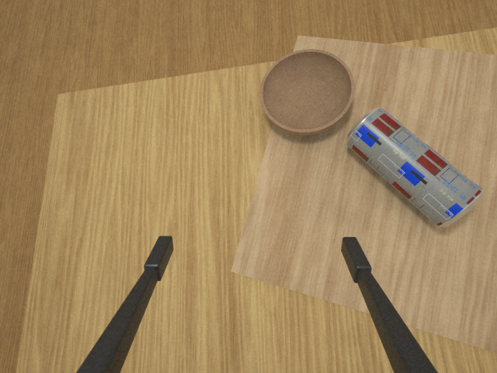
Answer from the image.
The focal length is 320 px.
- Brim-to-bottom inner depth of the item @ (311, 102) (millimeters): 29
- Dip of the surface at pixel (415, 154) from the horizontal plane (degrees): 3
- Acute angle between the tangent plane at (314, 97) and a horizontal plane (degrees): 0
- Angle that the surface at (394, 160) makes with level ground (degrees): 35
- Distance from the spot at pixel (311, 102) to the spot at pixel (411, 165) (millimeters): 148
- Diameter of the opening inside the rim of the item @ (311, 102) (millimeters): 103
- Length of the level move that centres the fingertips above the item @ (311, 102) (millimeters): 198
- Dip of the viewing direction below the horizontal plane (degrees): 71
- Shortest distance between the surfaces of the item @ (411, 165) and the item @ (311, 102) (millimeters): 20
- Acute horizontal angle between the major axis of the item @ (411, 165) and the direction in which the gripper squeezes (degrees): 49
